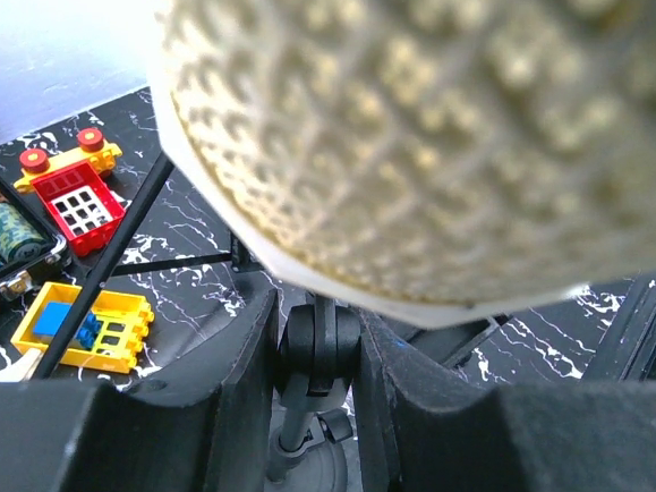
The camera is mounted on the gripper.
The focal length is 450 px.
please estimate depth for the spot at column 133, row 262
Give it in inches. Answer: It's 18.7 inches away.
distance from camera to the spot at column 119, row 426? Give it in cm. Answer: Somewhere near 3.1 centimetres.
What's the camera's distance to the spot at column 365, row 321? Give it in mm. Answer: 117 millimetres from the camera.
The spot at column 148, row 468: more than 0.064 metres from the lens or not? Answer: no
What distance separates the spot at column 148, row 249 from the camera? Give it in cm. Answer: It's 48.9 centimetres away.
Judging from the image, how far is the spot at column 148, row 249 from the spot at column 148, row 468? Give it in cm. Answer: roughly 49.6 centimetres
